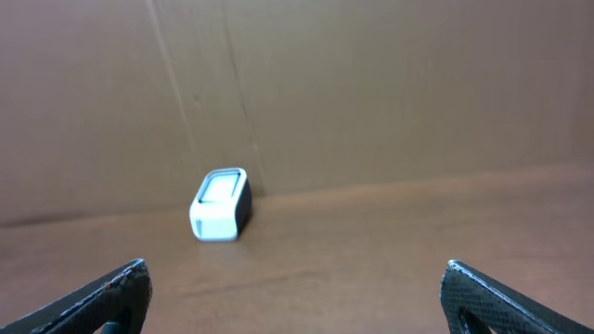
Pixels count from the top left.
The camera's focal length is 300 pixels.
**Question:** Say the depth of the surface at (429, 247). No need to be exact. Reply in plain English.
**Answer:** It's roughly 421 millimeters from the lens.

**Question:** Compared with the surface at (188, 66), is the surface at (445, 219) closer to the camera? Reply YES or NO.
**Answer:** YES

**Question:** Need depth of the surface at (108, 202) from the camera. No need to be exact. Reply in plain English.
**Answer:** Looks like 761 millimeters.

**Question:** I'd like the distance from the camera to the surface at (157, 152). No need to be exact. Reply in plain English.
**Answer:** 690 millimeters or so.

